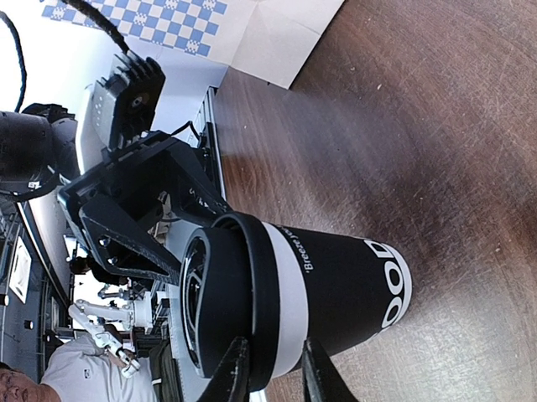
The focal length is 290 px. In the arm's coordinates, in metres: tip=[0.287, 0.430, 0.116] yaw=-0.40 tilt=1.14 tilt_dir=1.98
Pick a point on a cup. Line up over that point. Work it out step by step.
Cup: pixel (336, 284)
Spot straight below the gripper: (277, 351)
Error right in the image ≈ -0.002 m
Error up in the image ≈ 0.023 m
Image right, in the arm's axes = (cos(yaw), sin(yaw)) = (cos(-0.40), sin(-0.40)) = (0.921, -0.389)
Image up, in the arm's axes = (-sin(yaw), cos(yaw)) = (0.389, 0.921)
Move = error right × image right + error up × image up = -0.002 × (0.921, -0.389) + 0.023 × (0.389, 0.921) = (0.007, 0.022) m
Goal = tip + move = (0.287, 0.430) + (0.007, 0.022) = (0.294, 0.452) m
Length of the move = √(0.007² + 0.022²) = 0.023 m
Lined up before moving (within 0.02 m)? 0.023 ≥ 0.02, so no
